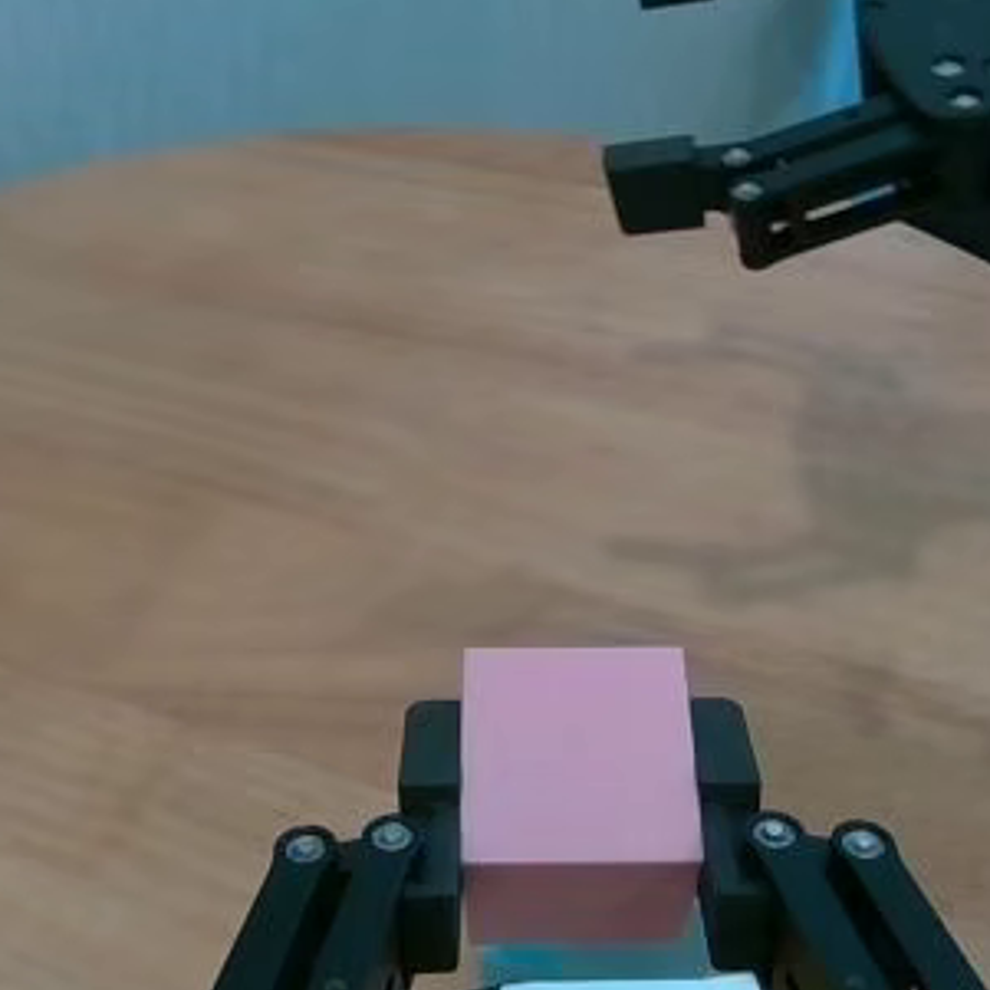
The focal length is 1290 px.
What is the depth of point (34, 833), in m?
0.305
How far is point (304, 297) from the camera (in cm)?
46.4
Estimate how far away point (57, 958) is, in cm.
28.2
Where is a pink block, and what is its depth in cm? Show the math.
Position in the image: (580, 797)
Opposite edges: (580, 649), (580, 942)
Apparent span = 942 − 649 = 293 px
Actual span ≈ 3.7 cm
Distance = focal length × actual span ÷ apparent span = 1290 × 3.7 ÷ 293 = 16.3 cm
